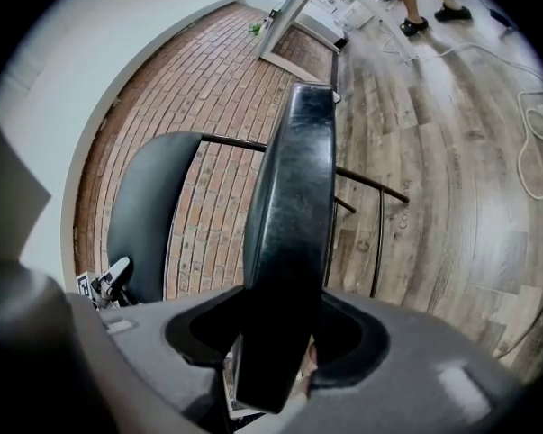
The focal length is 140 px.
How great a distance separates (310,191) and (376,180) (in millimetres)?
683

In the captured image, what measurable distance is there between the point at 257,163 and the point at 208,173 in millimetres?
265

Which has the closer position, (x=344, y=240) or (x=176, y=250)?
(x=176, y=250)

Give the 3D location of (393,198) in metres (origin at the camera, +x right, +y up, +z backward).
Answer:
(0.516, 0.080, -0.457)

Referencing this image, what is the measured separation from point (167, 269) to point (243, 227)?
448 millimetres

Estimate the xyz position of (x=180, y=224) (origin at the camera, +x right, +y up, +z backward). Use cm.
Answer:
(-43.5, -3.6, -59.2)

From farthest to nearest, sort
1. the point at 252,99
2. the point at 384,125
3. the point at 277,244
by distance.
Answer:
the point at 252,99 → the point at 384,125 → the point at 277,244

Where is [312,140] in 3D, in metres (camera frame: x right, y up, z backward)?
(0.031, 0.059, -0.094)

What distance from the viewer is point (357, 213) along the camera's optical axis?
61.6 cm

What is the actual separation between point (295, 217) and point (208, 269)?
2.329 feet

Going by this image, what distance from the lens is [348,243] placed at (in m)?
0.62

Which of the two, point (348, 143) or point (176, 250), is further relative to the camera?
point (348, 143)

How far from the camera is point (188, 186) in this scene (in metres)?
0.60

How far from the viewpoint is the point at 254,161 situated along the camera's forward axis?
28.01 inches

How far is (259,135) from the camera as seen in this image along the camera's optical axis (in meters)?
0.71

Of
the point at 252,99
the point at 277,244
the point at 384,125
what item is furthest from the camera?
the point at 252,99

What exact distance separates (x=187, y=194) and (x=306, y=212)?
674 millimetres

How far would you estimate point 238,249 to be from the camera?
2.304 ft

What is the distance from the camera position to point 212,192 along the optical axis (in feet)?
2.11

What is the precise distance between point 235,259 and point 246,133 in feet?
2.25

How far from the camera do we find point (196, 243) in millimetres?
624

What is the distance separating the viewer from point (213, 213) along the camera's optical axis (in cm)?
65.0
